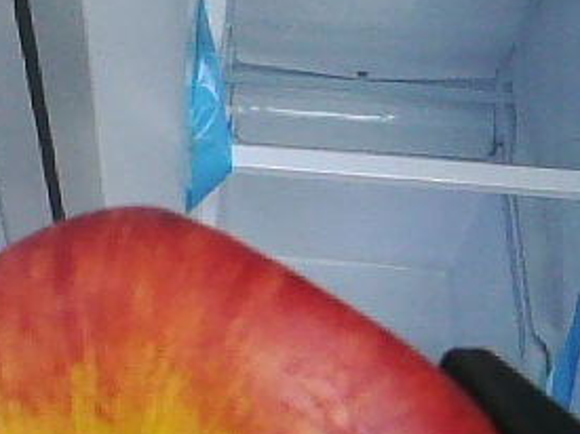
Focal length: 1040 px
the spot at pixel (x=452, y=361) or the spot at pixel (x=188, y=363) farther away ... the spot at pixel (x=452, y=361)
farther from viewpoint the spot at pixel (x=456, y=51) vs the spot at pixel (x=308, y=395) ... the spot at pixel (x=456, y=51)
distance between the spot at pixel (x=308, y=395) and the spot at pixel (x=452, y=361) ... 0.03 metres
distance from the spot at pixel (x=176, y=91) to the spot at pixel (x=188, y=363) ... 0.44 metres
